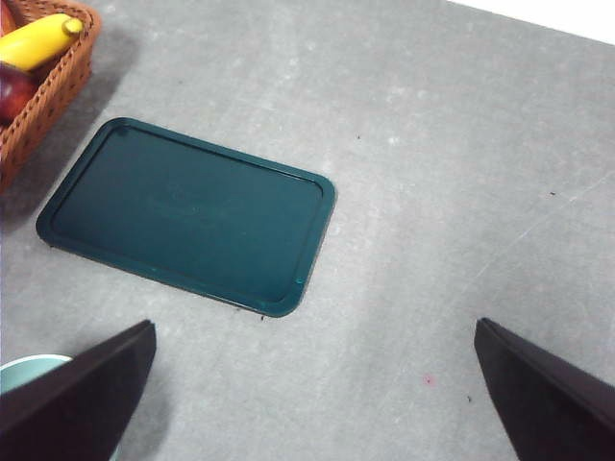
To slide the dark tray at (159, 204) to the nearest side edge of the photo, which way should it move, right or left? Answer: left
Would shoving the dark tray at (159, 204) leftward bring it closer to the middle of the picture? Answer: no
